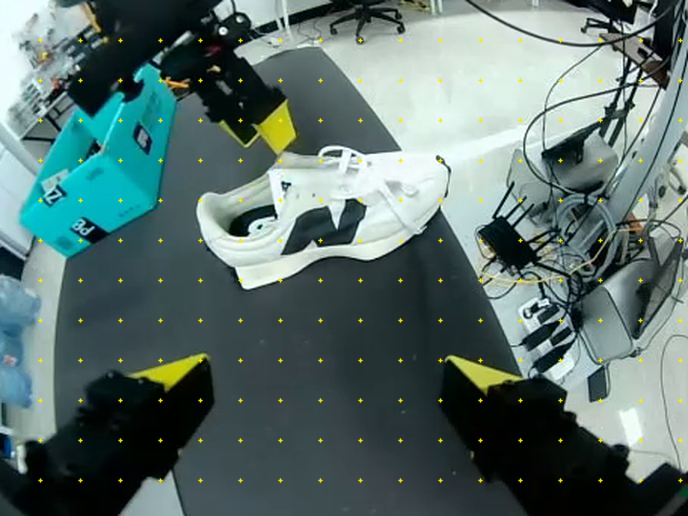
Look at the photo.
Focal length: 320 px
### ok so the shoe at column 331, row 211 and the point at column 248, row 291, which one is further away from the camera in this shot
the point at column 248, row 291

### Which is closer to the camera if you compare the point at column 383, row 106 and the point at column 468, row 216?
the point at column 468, row 216

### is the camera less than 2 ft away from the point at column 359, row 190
yes

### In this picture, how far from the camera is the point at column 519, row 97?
5.0 ft

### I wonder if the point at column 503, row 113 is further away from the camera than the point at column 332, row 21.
no

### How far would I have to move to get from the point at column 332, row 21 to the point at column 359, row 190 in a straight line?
10.0 ft

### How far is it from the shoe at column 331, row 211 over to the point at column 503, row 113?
5.4 ft

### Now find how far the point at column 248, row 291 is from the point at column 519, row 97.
6.3 ft

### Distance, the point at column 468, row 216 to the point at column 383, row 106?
3.1 ft

